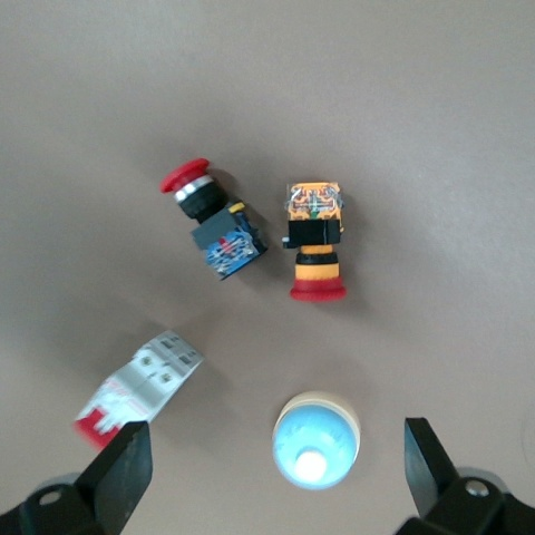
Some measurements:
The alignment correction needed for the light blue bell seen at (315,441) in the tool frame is 2 cm right and 7 cm down.
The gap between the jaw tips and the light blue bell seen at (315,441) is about 14 cm.
